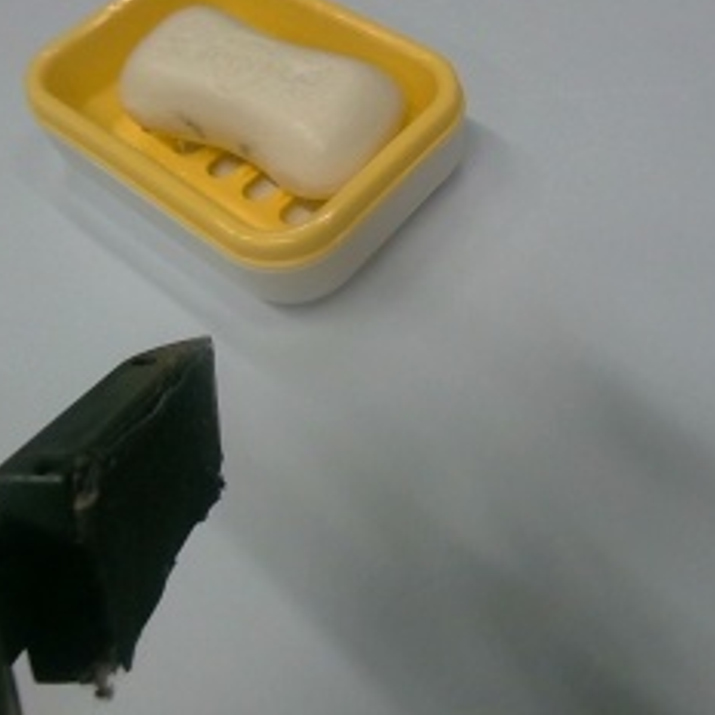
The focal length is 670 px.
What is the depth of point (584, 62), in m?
0.263
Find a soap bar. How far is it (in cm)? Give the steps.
Position in the image: (271, 99)
Edges: (236, 151), (283, 44)
Size in pixels = √((283 − 236)² + (151 − 44)²) = 117 px
Physical size ≈ 3.6 cm
Distance from the camera = focal length × physical size / size in pixels = 670 × 3.6 / 117 = 20.6 cm
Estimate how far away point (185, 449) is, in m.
0.084
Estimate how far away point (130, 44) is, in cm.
23.7
